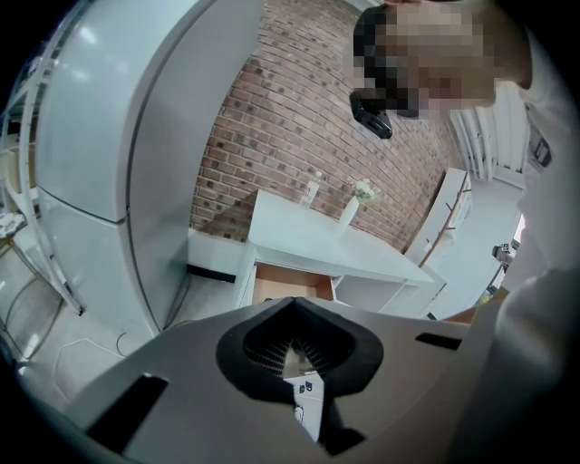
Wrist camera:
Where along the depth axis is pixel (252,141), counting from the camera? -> Approximately 64.4 centimetres.
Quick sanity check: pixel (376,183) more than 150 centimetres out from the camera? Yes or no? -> No.
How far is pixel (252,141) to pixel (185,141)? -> Approximately 37.6 centimetres.
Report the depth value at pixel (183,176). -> Approximately 44.1 centimetres.
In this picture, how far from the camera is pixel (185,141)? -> Approximately 34.7 centimetres.
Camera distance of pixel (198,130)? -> Approximately 40.4 centimetres.
